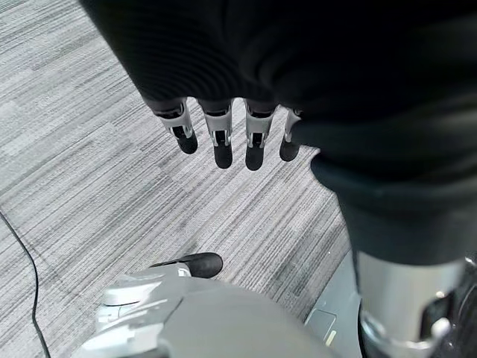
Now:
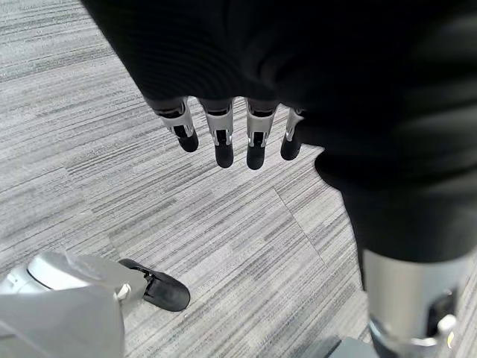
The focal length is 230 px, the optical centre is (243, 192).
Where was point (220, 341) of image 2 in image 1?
[270, 230]
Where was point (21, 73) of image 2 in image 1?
[51, 55]
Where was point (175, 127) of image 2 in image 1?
on the gripper
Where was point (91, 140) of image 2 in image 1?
[123, 97]
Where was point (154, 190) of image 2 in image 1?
hidden
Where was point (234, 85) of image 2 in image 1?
on the gripper
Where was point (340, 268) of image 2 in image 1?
hidden
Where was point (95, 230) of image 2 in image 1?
[149, 163]
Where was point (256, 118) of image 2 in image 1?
on the gripper
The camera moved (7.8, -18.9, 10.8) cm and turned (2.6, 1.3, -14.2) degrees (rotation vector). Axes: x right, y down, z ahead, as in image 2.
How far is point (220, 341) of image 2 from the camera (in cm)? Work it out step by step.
Same point in image 1: (270, 230)
Lens distortion: small
Corrected for the turn = (270, 230) rotated by (-2.6, -1.3, 14.2) degrees = (253, 246)
Parallax in y = 246 - 341 = -95 px
Pixels from centre = 246 - 192 = 54 px
Depth = (focal length · move down - pixels from centre · move ahead) / parallax = (230 · (-18.9) - 54 · 10.8) / (-95) = (-4347 - 583.2) / (-95) = -4930.2 / (-95) = 51.9 cm
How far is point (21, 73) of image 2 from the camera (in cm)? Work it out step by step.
Same point in image 1: (51, 55)
Lens distortion: small
Corrected for the turn = (51, 55) rotated by (-2.6, -1.3, 14.2) degrees = (86, 24)
Parallax in x = 86 - 21 = 65 px
Pixels from centre = 86 - 243 = -157 px
Depth = (focal length · move right - pixels from centre · move ahead) / parallax = (230 · 7.8 - (-157) · 10.8) / 65 = (1794 - (-1695.6)) / 65 = 3489.6 / 65 = 53.7 cm
